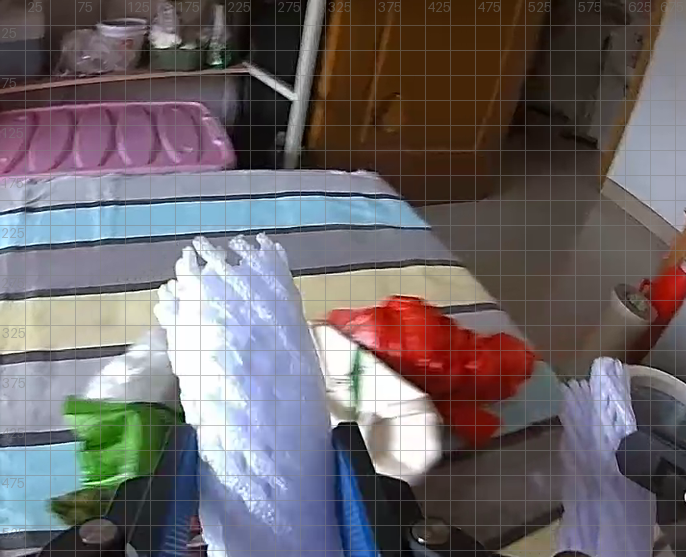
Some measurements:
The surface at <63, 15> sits 956 mm from the camera.
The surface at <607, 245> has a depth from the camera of 1870 mm.
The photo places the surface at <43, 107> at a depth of 958 mm.
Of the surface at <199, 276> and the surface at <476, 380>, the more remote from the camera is the surface at <476, 380>.
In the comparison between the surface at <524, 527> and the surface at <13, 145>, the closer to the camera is the surface at <524, 527>.
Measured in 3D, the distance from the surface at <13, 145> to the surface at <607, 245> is 2062 mm.
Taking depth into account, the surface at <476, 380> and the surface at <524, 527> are 79 mm apart.
